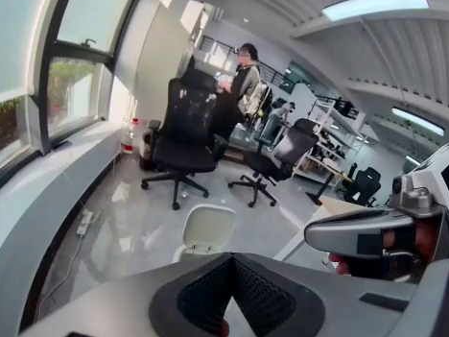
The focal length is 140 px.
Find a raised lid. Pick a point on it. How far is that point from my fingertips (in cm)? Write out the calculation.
Where the fingertips would meet: pixel (239, 248), depth: about 11.0 cm
Raised lid: pixel (207, 229), depth: about 54.1 cm
Forward = object depth - fingertip depth = 54.1 - 11.0 = 43.1 cm
Right of the fingertips: about -9.1 cm
Down from the fingertips: about 13.4 cm
Straight-line distance = sqrt(forward^2 + right^2 + down^2) = sqrt(43.1^2 + (-9.1)^2 + 13.4^2) = 46.0 cm
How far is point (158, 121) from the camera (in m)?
1.035
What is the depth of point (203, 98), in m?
1.230
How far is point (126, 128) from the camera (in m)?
1.254
